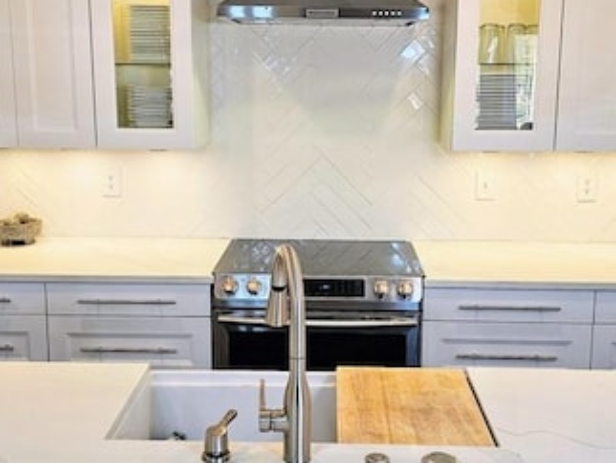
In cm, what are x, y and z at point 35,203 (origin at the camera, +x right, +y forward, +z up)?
(-128, 337, 13)

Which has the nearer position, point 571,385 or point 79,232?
point 571,385

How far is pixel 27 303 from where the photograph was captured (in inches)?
111

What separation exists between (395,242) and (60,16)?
1724mm

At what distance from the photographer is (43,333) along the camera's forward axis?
9.35ft

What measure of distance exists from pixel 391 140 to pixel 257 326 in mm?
1094

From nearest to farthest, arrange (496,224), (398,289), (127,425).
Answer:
(127,425)
(398,289)
(496,224)

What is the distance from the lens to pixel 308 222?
3370 mm

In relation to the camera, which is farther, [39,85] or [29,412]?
[39,85]

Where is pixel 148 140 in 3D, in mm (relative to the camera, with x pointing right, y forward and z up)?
(-664, 2994, 379)

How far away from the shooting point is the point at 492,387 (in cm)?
168

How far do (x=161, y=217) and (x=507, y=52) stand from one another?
1.69 metres

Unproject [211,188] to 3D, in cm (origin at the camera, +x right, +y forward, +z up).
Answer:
(-45, 336, 20)

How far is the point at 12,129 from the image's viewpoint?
2.98 meters

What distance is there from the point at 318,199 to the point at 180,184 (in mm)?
643

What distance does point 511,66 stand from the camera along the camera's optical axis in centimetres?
293

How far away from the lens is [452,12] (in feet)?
9.85

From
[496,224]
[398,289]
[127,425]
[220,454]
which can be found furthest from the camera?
[496,224]

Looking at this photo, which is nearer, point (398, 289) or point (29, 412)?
point (29, 412)

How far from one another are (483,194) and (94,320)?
1779 millimetres

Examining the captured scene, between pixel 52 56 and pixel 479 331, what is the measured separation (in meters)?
2.02

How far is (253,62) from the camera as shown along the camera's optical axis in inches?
128

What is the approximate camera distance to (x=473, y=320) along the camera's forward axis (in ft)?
9.14
